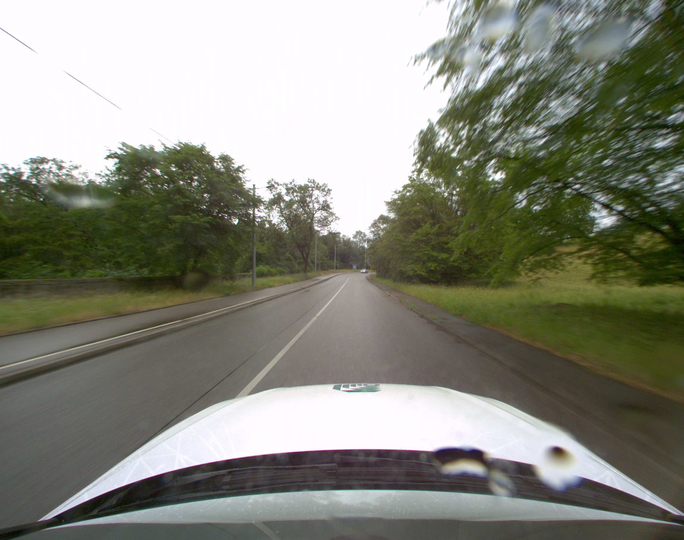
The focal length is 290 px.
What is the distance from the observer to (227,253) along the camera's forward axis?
22794mm

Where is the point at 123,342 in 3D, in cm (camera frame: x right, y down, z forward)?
(-478, 157, 647)

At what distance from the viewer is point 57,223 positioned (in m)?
34.2

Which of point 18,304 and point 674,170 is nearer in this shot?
point 674,170

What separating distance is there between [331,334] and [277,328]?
1830mm

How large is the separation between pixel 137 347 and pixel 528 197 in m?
13.0

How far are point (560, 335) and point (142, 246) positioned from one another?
19368 millimetres

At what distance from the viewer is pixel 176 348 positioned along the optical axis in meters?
6.27

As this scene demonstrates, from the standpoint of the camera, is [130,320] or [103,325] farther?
[130,320]

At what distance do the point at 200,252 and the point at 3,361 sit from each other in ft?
46.9

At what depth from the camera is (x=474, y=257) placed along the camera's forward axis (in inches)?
1075

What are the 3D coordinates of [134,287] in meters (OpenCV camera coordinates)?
(-12.28, 1.03, 17.58)

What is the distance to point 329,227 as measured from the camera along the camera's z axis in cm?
5060

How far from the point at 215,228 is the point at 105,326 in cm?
1266

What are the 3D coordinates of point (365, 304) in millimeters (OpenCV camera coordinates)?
(1265, 1764, 14781)

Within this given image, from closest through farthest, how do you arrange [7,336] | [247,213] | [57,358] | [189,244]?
[57,358] < [7,336] < [189,244] < [247,213]

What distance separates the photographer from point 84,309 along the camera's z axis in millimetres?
9257

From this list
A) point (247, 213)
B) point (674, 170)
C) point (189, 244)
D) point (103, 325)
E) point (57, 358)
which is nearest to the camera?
point (57, 358)

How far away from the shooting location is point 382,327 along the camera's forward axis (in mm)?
8432

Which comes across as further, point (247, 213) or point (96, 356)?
point (247, 213)

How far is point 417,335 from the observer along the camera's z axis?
719 centimetres

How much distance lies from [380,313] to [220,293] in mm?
10862

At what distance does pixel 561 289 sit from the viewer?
18804mm
